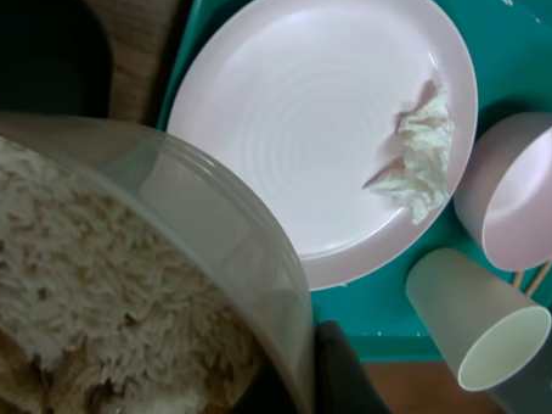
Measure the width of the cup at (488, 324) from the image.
About 66 millimeters.
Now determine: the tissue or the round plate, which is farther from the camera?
The tissue lies farther out.
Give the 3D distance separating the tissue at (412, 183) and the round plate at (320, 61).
About 91 millimeters apart.
